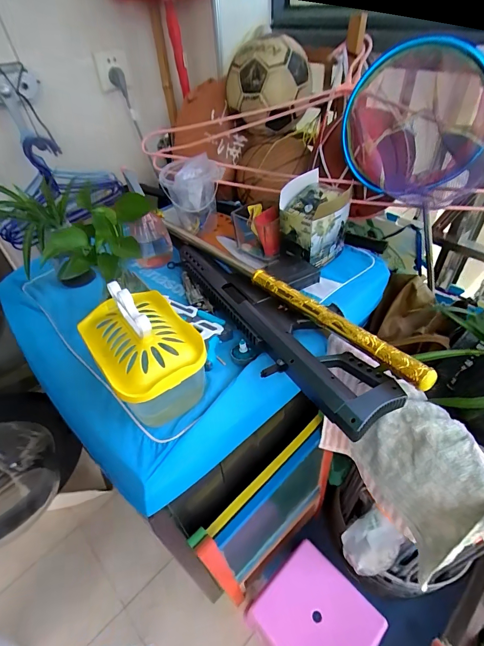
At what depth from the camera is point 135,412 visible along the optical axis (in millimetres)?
489

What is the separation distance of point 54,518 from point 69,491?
105 millimetres

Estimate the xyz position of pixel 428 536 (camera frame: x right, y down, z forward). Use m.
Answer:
(0.260, 0.297, 0.484)

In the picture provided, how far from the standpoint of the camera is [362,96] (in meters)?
0.774

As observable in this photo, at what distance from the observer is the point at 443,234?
2.801 feet

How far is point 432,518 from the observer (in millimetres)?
482

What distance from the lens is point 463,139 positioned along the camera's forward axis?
0.595 meters

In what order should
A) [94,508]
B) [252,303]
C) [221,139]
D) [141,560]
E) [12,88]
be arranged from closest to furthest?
1. [252,303]
2. [12,88]
3. [221,139]
4. [141,560]
5. [94,508]

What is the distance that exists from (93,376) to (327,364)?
1.165ft

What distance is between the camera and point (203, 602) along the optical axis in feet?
3.274

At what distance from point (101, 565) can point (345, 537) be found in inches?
31.52

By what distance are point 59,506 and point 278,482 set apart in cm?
95.6

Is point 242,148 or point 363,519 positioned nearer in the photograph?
point 363,519

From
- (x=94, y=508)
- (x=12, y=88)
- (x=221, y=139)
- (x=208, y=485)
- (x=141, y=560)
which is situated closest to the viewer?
(x=208, y=485)

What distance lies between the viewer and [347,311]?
61.5 cm

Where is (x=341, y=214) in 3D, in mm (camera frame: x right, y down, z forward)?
(180, -197, 630)

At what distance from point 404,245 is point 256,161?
43.4 cm

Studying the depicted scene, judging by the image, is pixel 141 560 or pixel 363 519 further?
pixel 141 560

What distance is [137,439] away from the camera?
1.529 ft

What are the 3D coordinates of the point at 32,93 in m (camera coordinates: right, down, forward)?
(-0.495, -0.541, 0.822)

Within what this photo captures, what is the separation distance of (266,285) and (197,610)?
98.6 centimetres

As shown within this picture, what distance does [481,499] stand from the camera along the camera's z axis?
406 mm

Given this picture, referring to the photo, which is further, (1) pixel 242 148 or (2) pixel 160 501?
(1) pixel 242 148
